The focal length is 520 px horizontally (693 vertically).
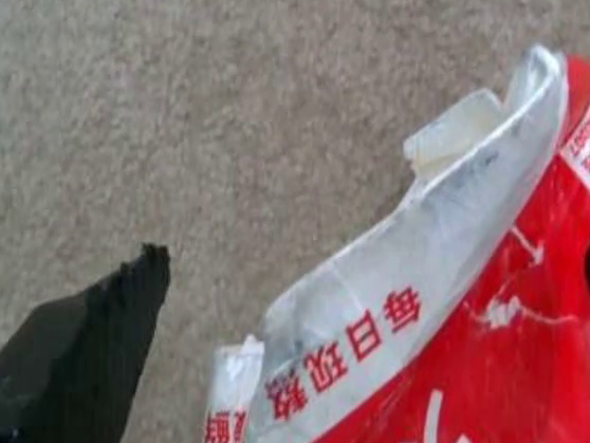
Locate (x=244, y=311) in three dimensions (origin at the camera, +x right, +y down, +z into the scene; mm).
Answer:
(-15, 21, 162)

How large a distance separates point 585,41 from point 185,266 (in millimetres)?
138

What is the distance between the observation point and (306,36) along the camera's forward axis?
17.3 cm

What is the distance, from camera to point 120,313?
10.6cm

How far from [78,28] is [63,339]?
120 mm

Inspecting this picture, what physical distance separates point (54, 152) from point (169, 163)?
4.0 cm

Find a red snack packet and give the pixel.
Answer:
[465,392]

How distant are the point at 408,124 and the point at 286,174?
41 millimetres

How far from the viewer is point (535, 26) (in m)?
0.162

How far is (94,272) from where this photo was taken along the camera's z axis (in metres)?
0.172

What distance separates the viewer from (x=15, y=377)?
8.4 centimetres

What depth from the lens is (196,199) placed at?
170 mm

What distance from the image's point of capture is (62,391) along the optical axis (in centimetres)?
8.6

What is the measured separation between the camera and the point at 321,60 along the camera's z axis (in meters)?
0.170

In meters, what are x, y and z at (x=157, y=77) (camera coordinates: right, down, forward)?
(-0.045, -0.036, 0.178)
